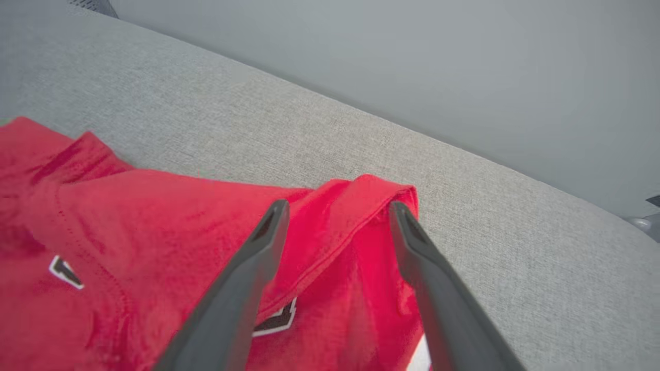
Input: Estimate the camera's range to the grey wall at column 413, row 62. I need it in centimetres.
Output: around 34.2 centimetres
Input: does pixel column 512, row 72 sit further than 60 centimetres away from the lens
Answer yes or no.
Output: no
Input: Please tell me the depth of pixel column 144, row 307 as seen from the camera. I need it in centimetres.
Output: around 12.4 centimetres
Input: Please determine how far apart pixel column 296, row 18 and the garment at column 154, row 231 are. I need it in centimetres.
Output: around 36.1 centimetres
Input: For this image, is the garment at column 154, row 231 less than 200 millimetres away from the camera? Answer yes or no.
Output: yes
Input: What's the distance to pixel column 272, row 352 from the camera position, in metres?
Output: around 0.140 metres
